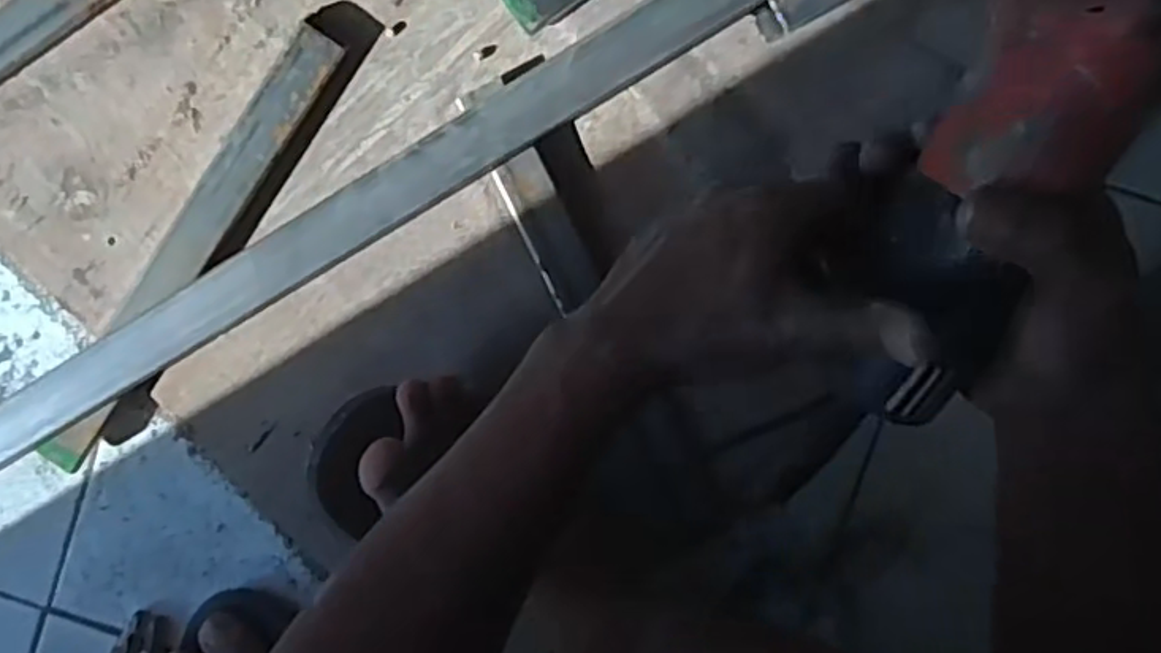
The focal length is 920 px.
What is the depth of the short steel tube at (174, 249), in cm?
60.4
